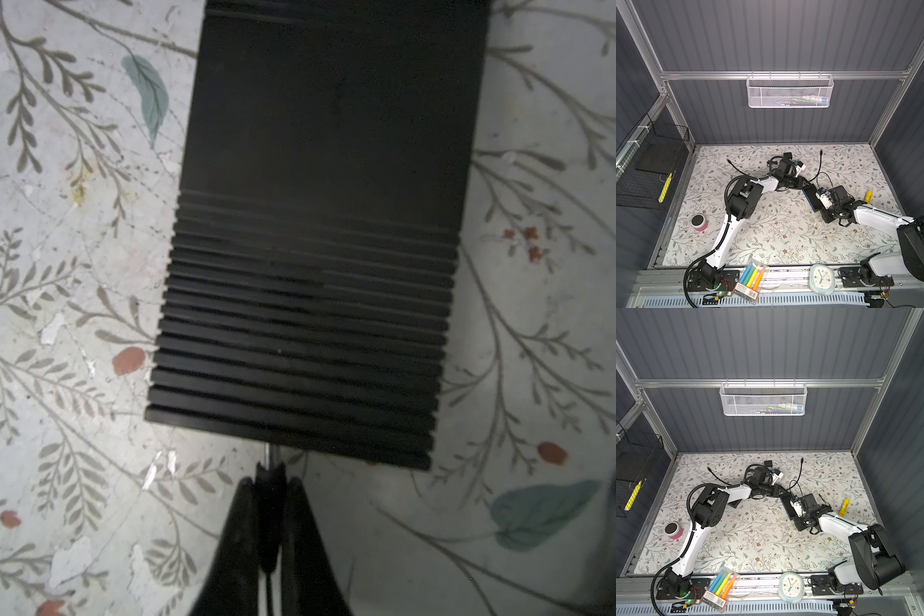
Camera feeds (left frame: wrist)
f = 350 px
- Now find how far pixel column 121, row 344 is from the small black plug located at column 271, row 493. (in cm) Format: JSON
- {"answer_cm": 6.1}
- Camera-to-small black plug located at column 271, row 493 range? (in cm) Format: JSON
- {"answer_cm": 8.6}
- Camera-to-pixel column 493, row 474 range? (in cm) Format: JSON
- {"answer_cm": 11.0}
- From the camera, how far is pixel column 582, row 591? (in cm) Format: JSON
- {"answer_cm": 11.2}
